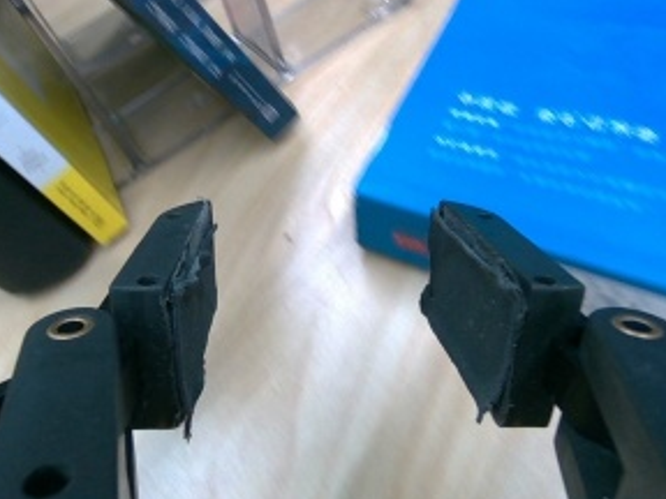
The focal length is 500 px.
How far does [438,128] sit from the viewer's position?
0.160m

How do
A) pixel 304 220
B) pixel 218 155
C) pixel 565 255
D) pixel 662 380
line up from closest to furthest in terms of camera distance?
pixel 662 380
pixel 565 255
pixel 304 220
pixel 218 155

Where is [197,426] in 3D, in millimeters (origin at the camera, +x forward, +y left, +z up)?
(156, 43, -56)

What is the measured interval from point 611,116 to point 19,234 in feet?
0.639

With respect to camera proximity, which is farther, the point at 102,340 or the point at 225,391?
the point at 225,391

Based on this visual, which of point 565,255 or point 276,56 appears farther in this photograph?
point 276,56

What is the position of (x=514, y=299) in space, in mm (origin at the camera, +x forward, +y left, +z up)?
(79, -27, -8)

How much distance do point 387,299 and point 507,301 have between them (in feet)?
0.293

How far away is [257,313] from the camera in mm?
174

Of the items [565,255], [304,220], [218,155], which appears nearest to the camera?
[565,255]

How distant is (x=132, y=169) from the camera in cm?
21.9

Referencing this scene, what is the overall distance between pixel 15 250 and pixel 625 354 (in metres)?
0.184

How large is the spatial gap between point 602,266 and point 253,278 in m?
0.109

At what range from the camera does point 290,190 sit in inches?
7.87

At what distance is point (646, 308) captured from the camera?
0.135 meters

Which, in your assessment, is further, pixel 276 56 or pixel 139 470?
pixel 276 56

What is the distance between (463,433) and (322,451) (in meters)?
0.040

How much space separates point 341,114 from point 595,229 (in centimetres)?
11.7

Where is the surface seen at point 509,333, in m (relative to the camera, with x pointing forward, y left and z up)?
(0.080, -0.027, -0.013)

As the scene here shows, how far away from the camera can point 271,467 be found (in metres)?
0.146

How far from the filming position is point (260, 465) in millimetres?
147

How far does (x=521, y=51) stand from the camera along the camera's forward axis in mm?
170

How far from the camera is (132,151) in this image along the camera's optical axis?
0.226m
